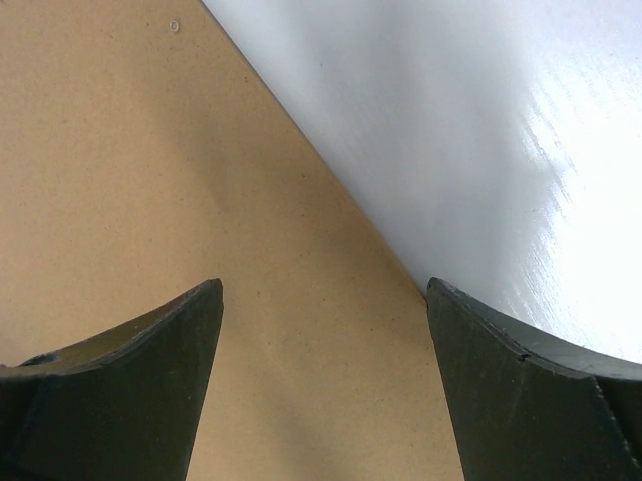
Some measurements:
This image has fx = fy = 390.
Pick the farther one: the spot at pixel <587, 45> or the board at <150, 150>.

The board at <150, 150>.

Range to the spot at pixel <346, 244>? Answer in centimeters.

18.2 centimeters.

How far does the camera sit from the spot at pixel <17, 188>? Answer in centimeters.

24.4 centimeters.

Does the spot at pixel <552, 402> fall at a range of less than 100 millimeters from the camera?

Yes.

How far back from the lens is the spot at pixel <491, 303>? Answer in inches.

6.5 inches.

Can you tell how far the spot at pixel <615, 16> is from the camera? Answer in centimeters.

13.0 centimeters.

